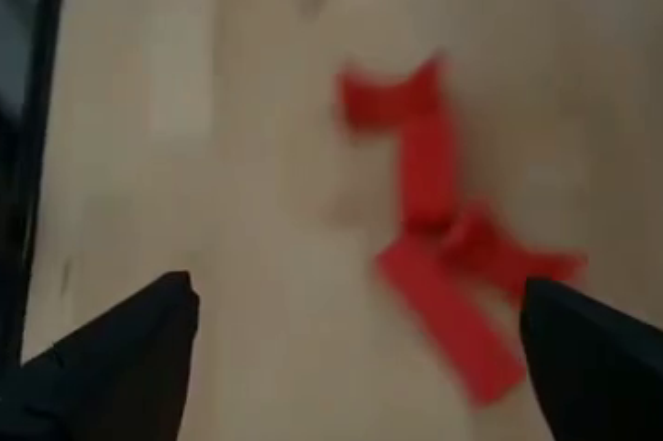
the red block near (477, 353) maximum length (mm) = 91
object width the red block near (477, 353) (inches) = 1.1
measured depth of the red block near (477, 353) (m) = 0.292
